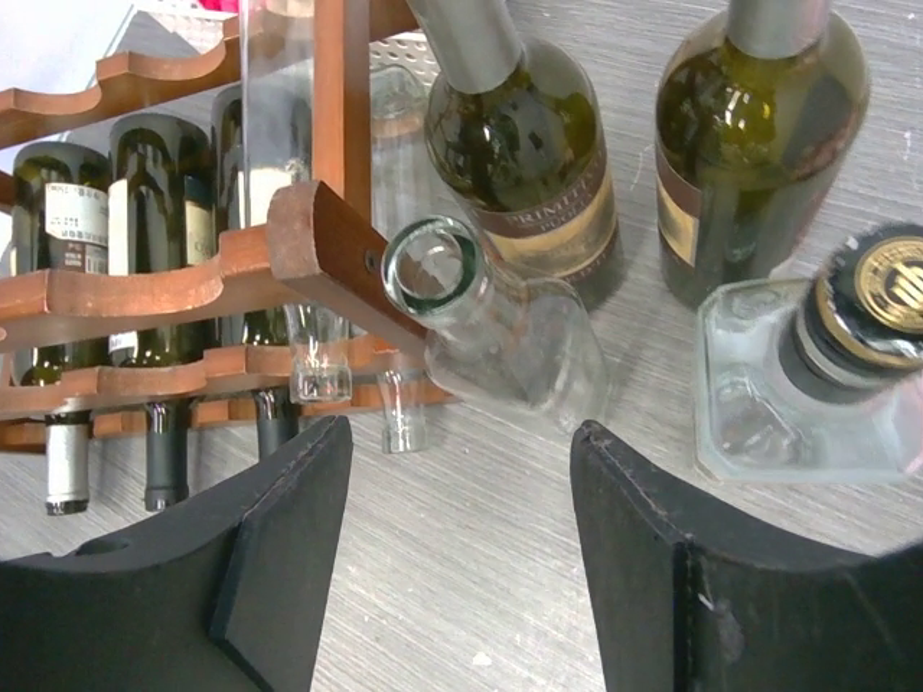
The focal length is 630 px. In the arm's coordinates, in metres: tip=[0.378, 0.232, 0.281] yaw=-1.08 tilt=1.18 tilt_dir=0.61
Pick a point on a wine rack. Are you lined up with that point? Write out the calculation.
Wine rack: pixel (54, 306)
Spot straight below the gripper: (581, 495)
Error right in the image ≈ -0.144 m
Error up in the image ≈ 0.050 m
Image right, in the arm's axes = (cos(yaw), sin(yaw)) = (cos(-1.08), sin(-1.08)) = (0.471, -0.882)
Image up, in the arm's axes = (-sin(yaw), cos(yaw)) = (0.882, 0.471)
Move = error right × image right + error up × image up = -0.144 × (0.471, -0.882) + 0.050 × (0.882, 0.471) = (-0.024, 0.151) m
New position = tip + move = (0.378, 0.232) + (-0.024, 0.151) = (0.354, 0.383) m
Distance to move = √((-0.024)² + 0.151²) = 0.153 m
Lined up (within 0.02 m)? 0.153 ≥ 0.02, so no
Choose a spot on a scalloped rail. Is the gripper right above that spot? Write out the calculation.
Scalloped rail: pixel (142, 80)
Spot straight below the gripper: (581, 495)
Error right in the image ≈ -0.248 m
Error up in the image ≈ 0.256 m
Image right, in the arm's axes = (cos(yaw), sin(yaw)) = (cos(-1.08), sin(-1.08)) = (0.471, -0.882)
Image up, in the arm's axes = (-sin(yaw), cos(yaw)) = (0.882, 0.471)
Move = error right × image right + error up × image up = -0.248 × (0.471, -0.882) + 0.256 × (0.882, 0.471) = (0.109, 0.339) m
New position = tip + move = (0.378, 0.232) + (0.109, 0.339) = (0.487, 0.571) m
Distance to move = √(0.109² + 0.339²) = 0.356 m
Lined up (within 0.02 m)? 0.356 ≥ 0.02, so no
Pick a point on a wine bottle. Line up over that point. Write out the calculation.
Wine bottle: pixel (512, 118)
Spot straight below the gripper: (581, 495)
Error right in the image ≈ 0.005 m (as if seen from straight overhead; perspective puts the point's pixel left of the landing spot)
Error up in the image ≈ 0.124 m
Image right, in the arm's axes = (cos(yaw), sin(yaw)) = (cos(-1.08), sin(-1.08)) = (0.471, -0.882)
Image up, in the arm's axes = (-sin(yaw), cos(yaw)) = (0.882, 0.471)
Move = error right × image right + error up × image up = 0.005 × (0.471, -0.882) + 0.124 × (0.882, 0.471) = (0.112, 0.054) m
New position = tip + move = (0.378, 0.232) + (0.112, 0.054) = (0.490, 0.286) m
Distance to move = √(0.112² + 0.054²) = 0.124 m
Lined up before moving (within 0.02 m)? 0.124 ≥ 0.02, so no
